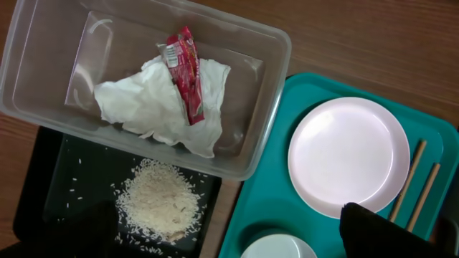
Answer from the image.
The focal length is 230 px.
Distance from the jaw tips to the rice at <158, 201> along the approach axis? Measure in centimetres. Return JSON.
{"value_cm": 20.7}
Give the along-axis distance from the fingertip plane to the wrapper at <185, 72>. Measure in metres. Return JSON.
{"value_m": 0.275}
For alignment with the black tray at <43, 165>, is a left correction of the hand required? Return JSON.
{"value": true}
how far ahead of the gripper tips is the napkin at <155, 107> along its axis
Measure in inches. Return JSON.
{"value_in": 10.0}
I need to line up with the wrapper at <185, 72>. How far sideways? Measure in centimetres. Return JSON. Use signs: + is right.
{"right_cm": -6.7}
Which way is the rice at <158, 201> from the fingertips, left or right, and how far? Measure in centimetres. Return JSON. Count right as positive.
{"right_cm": -11.3}
